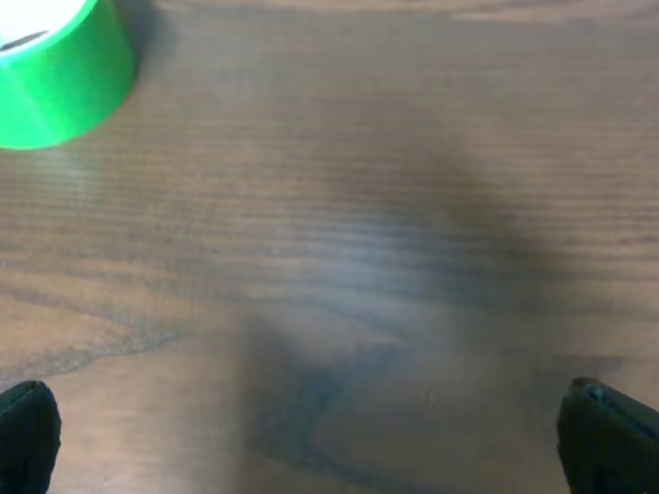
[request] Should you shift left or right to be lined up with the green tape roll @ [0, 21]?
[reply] left
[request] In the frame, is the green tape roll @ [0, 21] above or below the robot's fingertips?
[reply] above
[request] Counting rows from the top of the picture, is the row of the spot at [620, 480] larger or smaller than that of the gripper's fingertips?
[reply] larger
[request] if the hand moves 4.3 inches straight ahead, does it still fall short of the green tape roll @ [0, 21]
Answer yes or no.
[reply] yes
